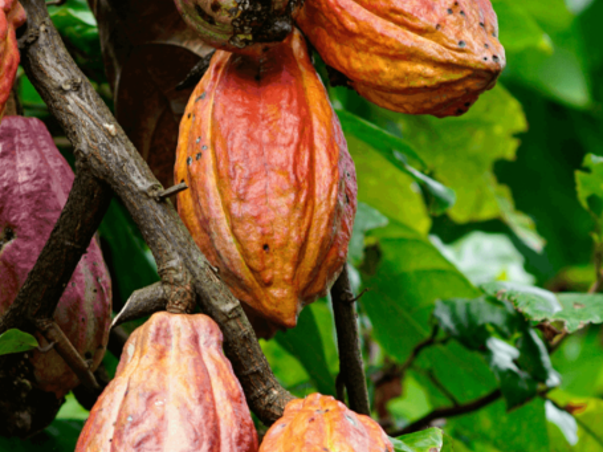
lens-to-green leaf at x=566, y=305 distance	102.1 centimeters.
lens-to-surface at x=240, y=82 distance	72.1 centimeters.
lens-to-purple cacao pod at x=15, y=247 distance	78.0 centimeters.
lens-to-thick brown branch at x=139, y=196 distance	68.5 centimeters.
